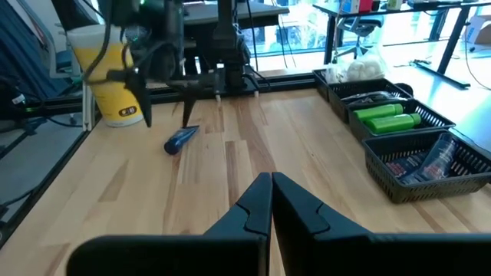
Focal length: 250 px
estimated 3D distance, the tube at (x=182, y=138) to the spot at pixel (x=362, y=204): 35 cm
the tube at (x=182, y=138) observed depth: 50 cm
measured depth of the spot at pixel (x=350, y=26): 305 cm
the spot at pixel (x=340, y=125) z-depth: 55 cm
farthest of the spot at pixel (x=165, y=226) and the spot at pixel (x=347, y=136): the spot at pixel (x=347, y=136)
proximity winner the spot at pixel (x=362, y=204) vs the spot at pixel (x=264, y=59): the spot at pixel (x=362, y=204)
the spot at pixel (x=86, y=162) depth value: 49 cm
